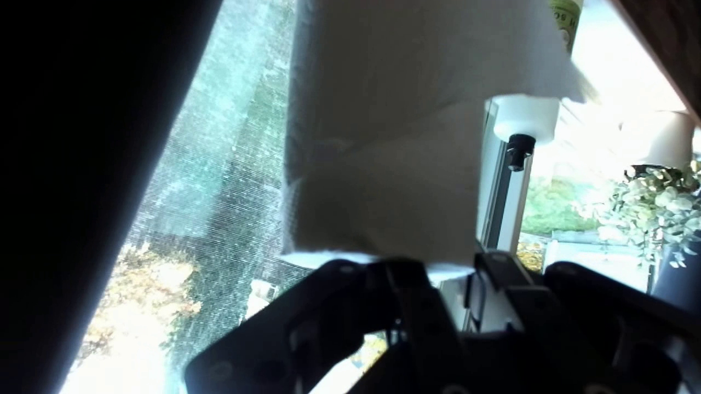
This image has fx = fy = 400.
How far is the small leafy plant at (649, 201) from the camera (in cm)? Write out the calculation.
Real size ≈ 15.3 cm
Opposite edges: (649, 166), (649, 262)
Apparent size = 262 − 166 = 96 px
Distance from the camera = focal length × real size ÷ apparent size = 400 × 15.3 ÷ 96 = 63.8 cm
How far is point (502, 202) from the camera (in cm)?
54.6
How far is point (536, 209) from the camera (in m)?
0.76
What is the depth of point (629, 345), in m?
0.10
